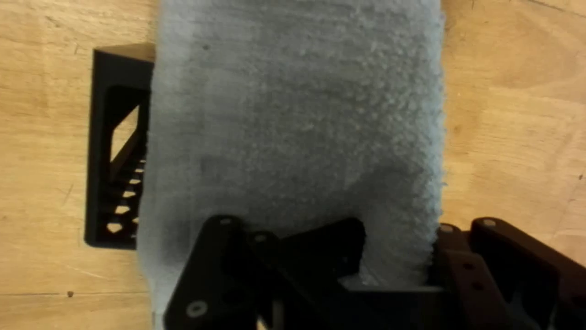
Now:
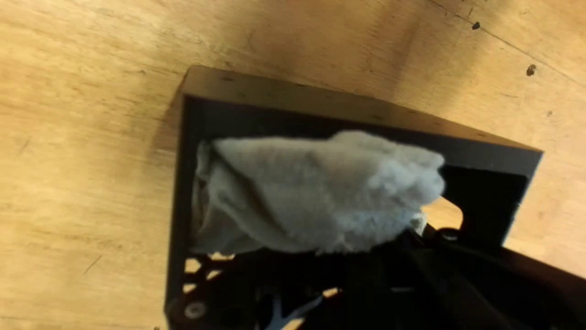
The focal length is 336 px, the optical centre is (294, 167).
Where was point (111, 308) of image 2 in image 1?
[18, 275]
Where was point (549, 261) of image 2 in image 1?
[482, 178]
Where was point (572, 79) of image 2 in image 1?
out of view
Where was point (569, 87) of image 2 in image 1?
out of view
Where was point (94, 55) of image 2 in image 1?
out of view
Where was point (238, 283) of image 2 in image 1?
on the gripper
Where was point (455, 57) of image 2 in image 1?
out of view
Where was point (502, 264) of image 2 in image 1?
on the gripper
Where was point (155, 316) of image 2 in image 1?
[64, 278]
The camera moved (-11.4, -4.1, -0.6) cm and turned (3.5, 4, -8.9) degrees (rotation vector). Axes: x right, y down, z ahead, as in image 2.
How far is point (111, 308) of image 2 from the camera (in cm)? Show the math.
Same point in image 1: (18, 275)
Lens distortion: small
Corrected for the turn = (18, 275) rotated by (-3.5, -4, 8.9) degrees = (-46, 256)
Parallax in x = -46 - 111 = -157 px
Pixels from centre = -46 - 294 = -340 px
Depth = (focal length × move right - pixels from centre × move ahead) / parallax = (336 × (-11.4) - (-340) × (-0.6)) / (-157) = (-3830.4 - 204) / (-157) = -4034.4 / (-157) = 25.7 cm
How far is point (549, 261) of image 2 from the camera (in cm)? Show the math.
Same point in image 1: (482, 178)
Lens distortion: small
Corrected for the turn = (482, 178) rotated by (-3.5, -4, 8.9) degrees = (448, 224)
Parallax in x = 448 - 549 = -101 px
Pixels from centre = 448 - 294 = 154 px
Depth = (focal length × move right - pixels from centre × move ahead) / parallax = (336 × (-11.4) - 154 × (-0.6)) / (-101) = (-3830.4 - (-92.4)) / (-101) = -3738 / (-101) = 37.0 cm
